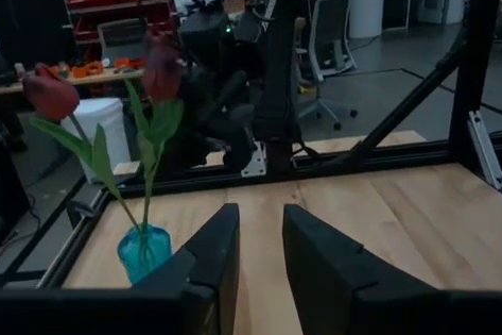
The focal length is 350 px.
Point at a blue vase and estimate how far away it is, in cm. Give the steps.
Position in the image: (143, 252)
Edge pixels: (123, 263), (166, 232)
Size in pixels = sqrt((166 - 123)**2 + (263 - 232)**2) = 53 px
Actual size ~ 6.6 cm
Depth = focal length * actual size / size in pixels = 350 * 6.6 / 53 = 43.6 cm
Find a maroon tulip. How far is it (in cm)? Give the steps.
Position in the image: (52, 94)
Edge pixels: (36, 108), (64, 80)
Size in pixels = sqrt((64 - 36)**2 + (108 - 80)**2) = 40 px
Actual size ~ 3.1 cm
Depth = focal length * actual size / size in pixels = 350 * 3.1 / 40 = 27.1 cm
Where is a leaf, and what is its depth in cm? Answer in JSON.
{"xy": [73, 143], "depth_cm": 32.1}
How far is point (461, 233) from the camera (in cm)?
50.8
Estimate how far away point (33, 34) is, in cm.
339.2
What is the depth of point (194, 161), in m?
0.426
